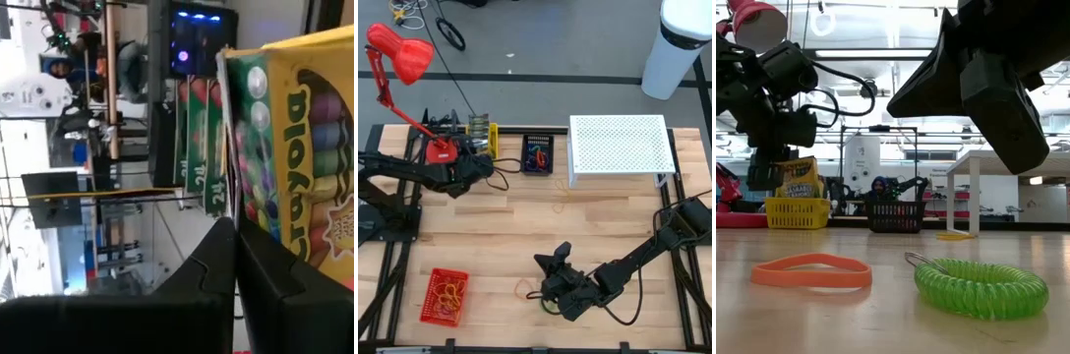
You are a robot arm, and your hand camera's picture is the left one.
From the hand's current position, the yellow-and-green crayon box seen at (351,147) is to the right.
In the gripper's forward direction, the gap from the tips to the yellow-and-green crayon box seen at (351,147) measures 14 millimeters.
